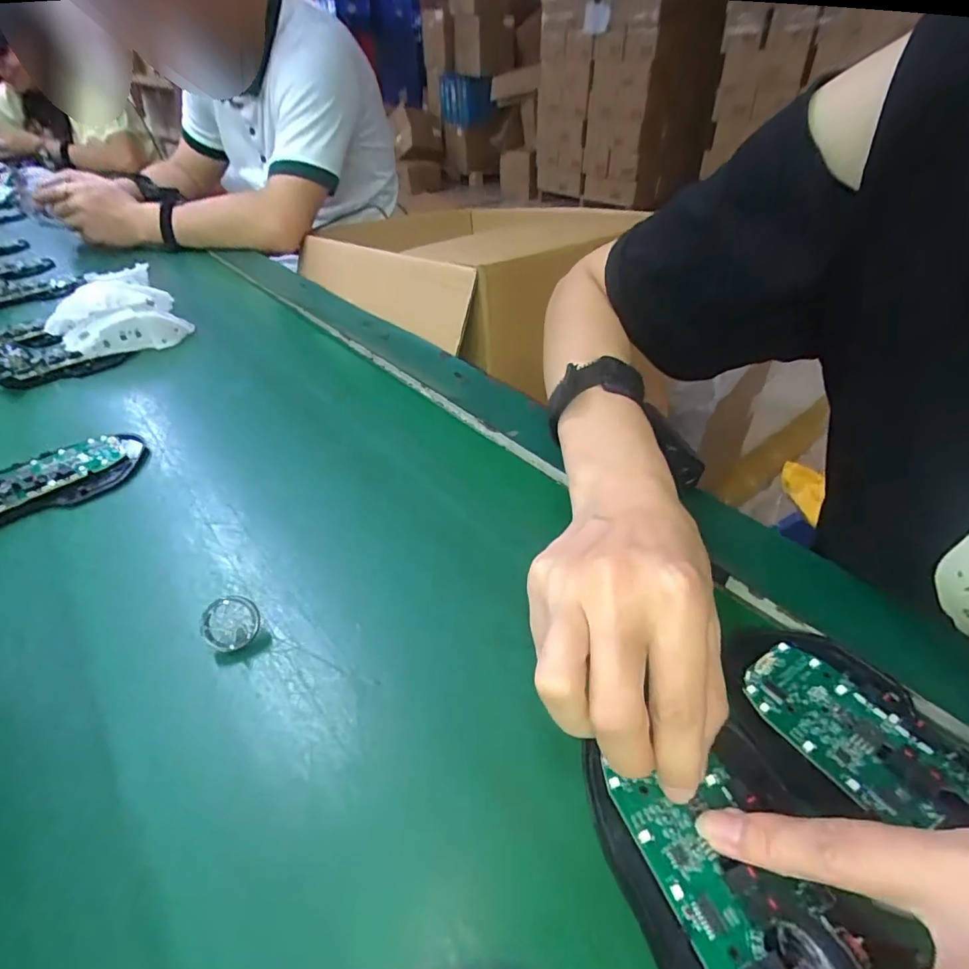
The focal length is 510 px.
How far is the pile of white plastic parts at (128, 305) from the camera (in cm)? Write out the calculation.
Edge pixels: (50, 335), (147, 264)
Real size: about 12.5 cm
Apparent size = sqrt((147 - 50)^2 + (335 - 264)^2) = 120 px
Depth = focal length * real size / apparent size = 510 * 12.5 / 120 = 53.1 cm
